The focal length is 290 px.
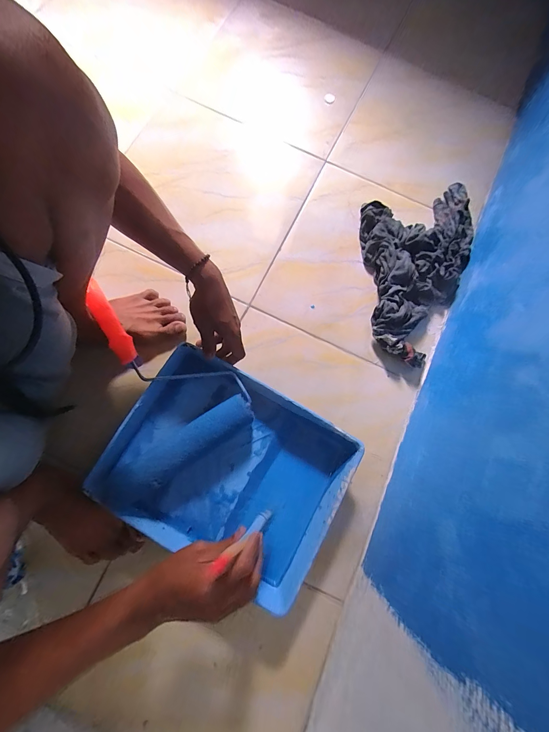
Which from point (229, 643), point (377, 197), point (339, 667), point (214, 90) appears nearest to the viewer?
point (339, 667)

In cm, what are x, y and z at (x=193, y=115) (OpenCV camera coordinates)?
(-25.8, -79.9, 92.4)

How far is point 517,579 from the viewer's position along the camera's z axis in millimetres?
252

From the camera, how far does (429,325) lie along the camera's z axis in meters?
0.58

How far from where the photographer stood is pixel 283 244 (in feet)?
2.01

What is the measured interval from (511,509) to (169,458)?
0.41 metres

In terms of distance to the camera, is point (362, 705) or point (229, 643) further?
point (229, 643)

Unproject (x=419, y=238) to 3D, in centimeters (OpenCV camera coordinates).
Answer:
(28.9, -25.4, 57.7)

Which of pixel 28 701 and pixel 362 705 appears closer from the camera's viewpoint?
pixel 28 701

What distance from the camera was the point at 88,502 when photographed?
17.39 inches

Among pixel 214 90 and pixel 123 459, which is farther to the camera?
pixel 214 90

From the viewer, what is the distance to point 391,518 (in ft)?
1.50

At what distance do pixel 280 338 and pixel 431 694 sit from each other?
48.7 centimetres

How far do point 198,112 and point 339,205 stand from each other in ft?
2.16

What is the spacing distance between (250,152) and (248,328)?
0.72m

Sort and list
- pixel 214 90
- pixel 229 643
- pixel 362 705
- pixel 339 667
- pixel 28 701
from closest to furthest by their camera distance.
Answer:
pixel 28 701
pixel 362 705
pixel 339 667
pixel 229 643
pixel 214 90

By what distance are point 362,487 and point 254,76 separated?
1.04m

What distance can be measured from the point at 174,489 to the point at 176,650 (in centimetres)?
23.9

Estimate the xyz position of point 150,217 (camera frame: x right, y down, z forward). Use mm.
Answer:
(-155, -185, 361)

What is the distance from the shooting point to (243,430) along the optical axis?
1.632ft

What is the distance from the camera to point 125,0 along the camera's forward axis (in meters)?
0.78

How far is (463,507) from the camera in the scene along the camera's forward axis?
33.9 cm

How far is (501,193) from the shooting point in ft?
1.95
